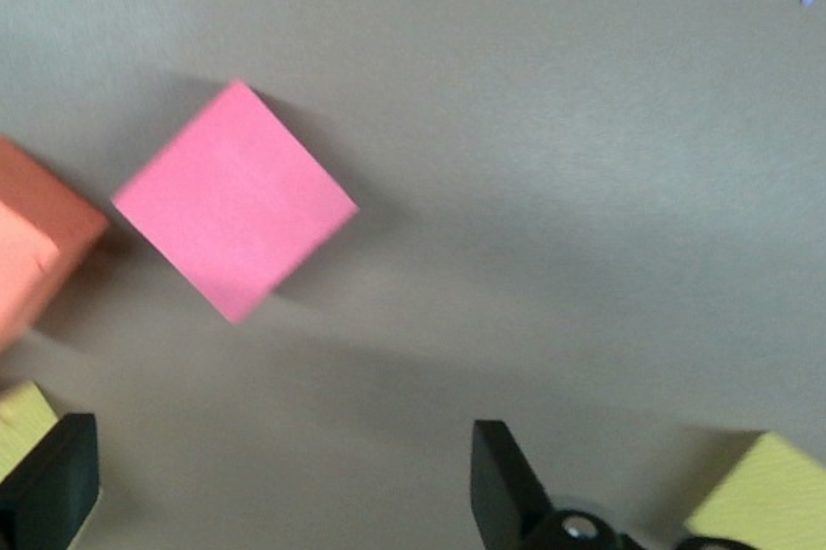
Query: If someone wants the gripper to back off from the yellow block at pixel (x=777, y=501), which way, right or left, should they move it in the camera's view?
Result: Left.
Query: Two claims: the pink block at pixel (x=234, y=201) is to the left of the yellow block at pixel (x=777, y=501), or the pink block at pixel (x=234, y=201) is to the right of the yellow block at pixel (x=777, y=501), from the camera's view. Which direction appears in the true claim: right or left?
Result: Left.
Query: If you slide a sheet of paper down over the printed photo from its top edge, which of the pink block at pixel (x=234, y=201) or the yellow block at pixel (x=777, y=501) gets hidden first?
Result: The pink block.
